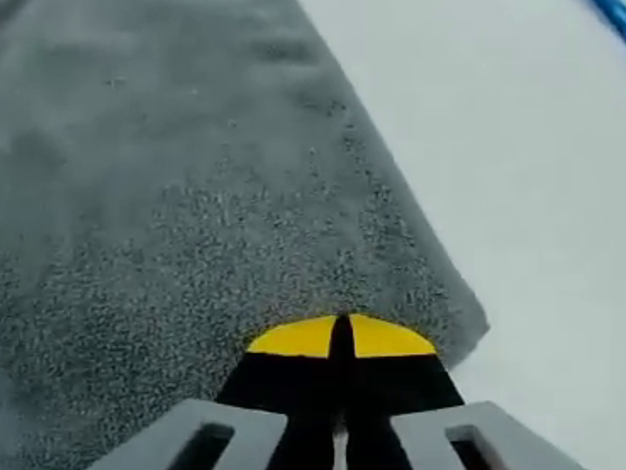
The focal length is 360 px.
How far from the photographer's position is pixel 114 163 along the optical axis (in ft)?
0.436

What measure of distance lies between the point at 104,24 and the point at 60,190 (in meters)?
0.102

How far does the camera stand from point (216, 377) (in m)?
0.115

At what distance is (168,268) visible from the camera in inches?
4.90

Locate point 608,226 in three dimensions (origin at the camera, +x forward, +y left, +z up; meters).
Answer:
(0.153, -0.164, -0.005)

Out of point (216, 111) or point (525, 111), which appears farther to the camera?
point (525, 111)

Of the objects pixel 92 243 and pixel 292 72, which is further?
pixel 292 72

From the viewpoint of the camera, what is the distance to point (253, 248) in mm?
129

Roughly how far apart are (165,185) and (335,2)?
0.468 ft

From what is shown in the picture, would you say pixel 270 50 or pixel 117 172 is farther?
pixel 270 50

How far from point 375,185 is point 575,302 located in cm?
11.7

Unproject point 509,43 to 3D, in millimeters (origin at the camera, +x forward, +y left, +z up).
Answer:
(183, -129, 119)

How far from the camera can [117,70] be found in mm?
145

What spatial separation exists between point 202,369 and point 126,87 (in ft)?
0.418

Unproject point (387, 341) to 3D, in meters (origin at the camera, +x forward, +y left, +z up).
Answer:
(0.097, -0.020, -0.031)

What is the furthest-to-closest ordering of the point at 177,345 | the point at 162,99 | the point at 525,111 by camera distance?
the point at 525,111, the point at 162,99, the point at 177,345

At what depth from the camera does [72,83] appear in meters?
0.141

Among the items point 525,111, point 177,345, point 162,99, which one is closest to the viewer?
point 177,345

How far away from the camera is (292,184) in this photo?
13.8 centimetres

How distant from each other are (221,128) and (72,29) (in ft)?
0.410

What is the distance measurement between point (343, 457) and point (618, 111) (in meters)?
0.275

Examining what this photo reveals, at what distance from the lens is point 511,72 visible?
0.575 feet

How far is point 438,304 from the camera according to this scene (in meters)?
0.128
